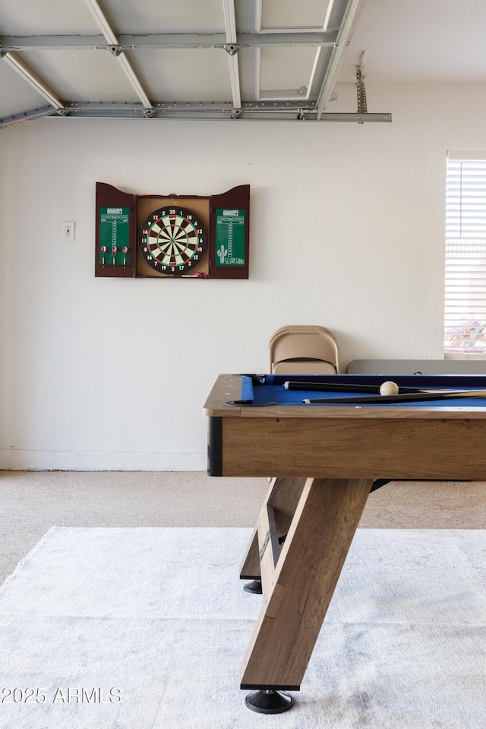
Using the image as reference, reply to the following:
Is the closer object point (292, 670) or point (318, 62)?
point (292, 670)

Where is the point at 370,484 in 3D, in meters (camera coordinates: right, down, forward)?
(0.35, 0.32, 1.68)

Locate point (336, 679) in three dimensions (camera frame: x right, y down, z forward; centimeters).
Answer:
(26, 90, 177)

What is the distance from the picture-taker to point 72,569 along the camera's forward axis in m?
2.51

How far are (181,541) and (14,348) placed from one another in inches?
87.4

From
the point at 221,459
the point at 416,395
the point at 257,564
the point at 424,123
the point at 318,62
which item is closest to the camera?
the point at 221,459

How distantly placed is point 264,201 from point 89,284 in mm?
1354

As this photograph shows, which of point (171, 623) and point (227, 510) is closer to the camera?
point (171, 623)

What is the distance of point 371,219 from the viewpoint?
433 centimetres

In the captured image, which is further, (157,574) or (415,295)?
(415,295)

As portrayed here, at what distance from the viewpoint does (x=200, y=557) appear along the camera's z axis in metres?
2.67

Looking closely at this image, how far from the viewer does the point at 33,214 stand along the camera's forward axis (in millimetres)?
4359

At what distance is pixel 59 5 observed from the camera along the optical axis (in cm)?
274

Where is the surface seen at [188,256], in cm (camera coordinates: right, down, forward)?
(-37, -75, 429)

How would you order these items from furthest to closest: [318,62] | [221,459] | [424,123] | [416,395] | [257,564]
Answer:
[424,123] > [318,62] > [257,564] > [416,395] > [221,459]

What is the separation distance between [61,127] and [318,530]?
146 inches

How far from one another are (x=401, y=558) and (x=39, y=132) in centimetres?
363

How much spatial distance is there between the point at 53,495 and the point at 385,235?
278cm

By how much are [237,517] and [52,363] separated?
1.90 meters

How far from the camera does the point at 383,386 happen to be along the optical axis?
2.12 m

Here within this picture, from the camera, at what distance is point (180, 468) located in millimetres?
4410

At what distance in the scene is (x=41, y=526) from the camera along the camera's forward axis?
3.11 metres

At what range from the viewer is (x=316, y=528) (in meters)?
1.66
